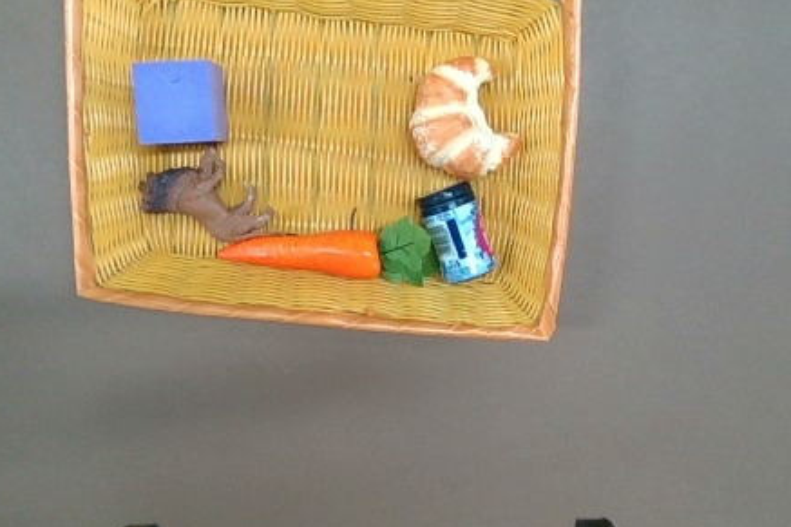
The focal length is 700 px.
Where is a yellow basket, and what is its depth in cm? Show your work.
Position in the image: (324, 38)
Edges: (68, 114), (572, 162)
Apparent size = sqrt((572 - 68)**2 + (162 - 114)**2) = 506 px
True size ~ 39.4 cm
Distance = focal length * true size / apparent size = 700 * 39.4 / 506 = 54.5 cm
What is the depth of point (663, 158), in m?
0.615
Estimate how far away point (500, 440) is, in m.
0.653
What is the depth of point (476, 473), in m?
0.658
